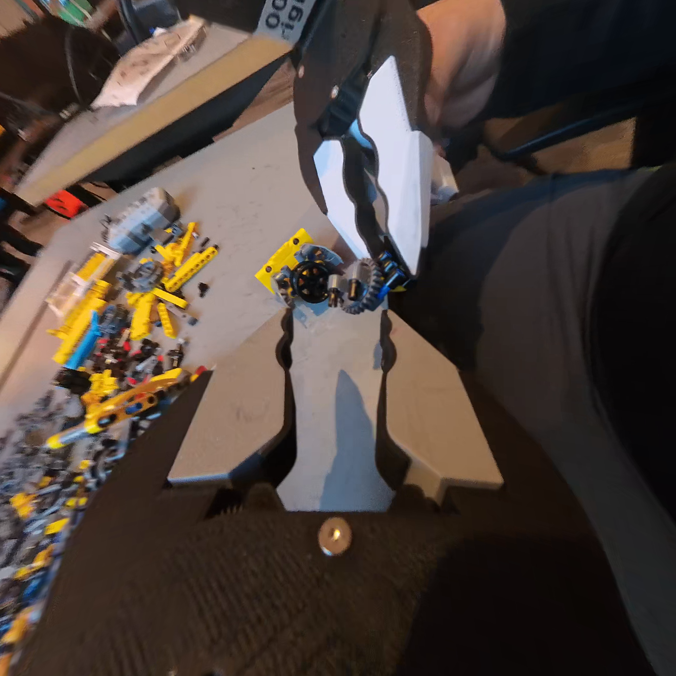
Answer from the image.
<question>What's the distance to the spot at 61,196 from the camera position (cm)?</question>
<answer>268.1 cm</answer>
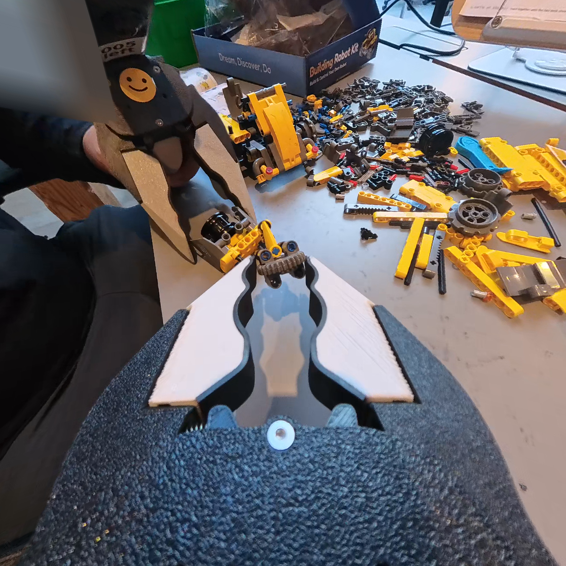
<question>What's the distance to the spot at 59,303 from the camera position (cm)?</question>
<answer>28.5 cm</answer>
